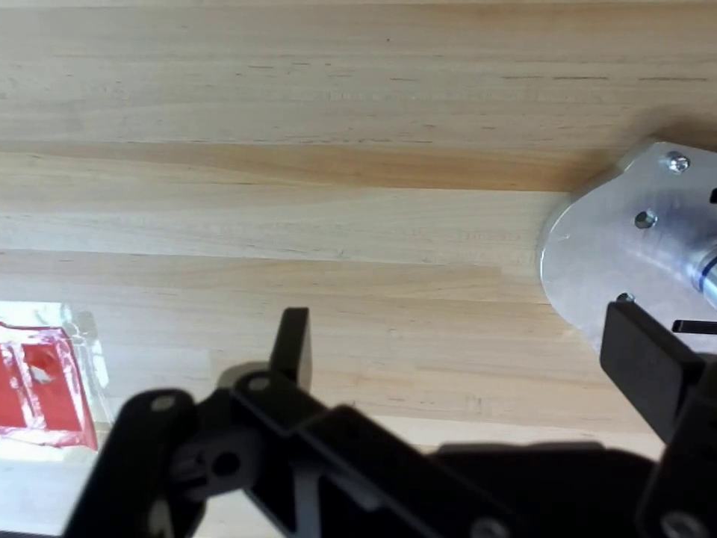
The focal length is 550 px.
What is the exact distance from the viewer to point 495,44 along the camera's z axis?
401 mm

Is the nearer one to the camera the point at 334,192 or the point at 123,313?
the point at 334,192

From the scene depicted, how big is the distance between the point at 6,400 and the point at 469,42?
0.60 m

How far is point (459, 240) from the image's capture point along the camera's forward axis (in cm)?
46.8

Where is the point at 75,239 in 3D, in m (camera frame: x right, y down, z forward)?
(-0.266, -0.028, 0.511)

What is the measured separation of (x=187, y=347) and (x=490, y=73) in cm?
37.7

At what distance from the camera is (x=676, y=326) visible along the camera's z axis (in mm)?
461

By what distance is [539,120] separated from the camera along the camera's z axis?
1.378 feet

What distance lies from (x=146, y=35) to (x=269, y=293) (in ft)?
0.78

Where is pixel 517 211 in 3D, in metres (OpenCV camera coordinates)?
(0.130, -0.047, 0.452)

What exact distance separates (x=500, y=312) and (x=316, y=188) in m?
0.20

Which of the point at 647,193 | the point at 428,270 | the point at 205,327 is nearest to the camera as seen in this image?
the point at 647,193

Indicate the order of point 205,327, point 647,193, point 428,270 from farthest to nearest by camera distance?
point 205,327 → point 428,270 → point 647,193

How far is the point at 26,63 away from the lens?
446mm

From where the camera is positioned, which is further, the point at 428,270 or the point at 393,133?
the point at 428,270

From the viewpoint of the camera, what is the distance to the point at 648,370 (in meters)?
0.14

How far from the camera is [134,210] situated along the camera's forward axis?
49.1 cm

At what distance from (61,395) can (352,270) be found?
36.1 centimetres

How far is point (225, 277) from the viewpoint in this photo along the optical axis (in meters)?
0.51

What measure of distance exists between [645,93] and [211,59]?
32.8 centimetres

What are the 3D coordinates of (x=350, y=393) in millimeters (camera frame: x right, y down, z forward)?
(-8, 125, 547)

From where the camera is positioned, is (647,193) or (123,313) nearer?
(647,193)

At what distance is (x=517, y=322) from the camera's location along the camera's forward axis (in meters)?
0.49
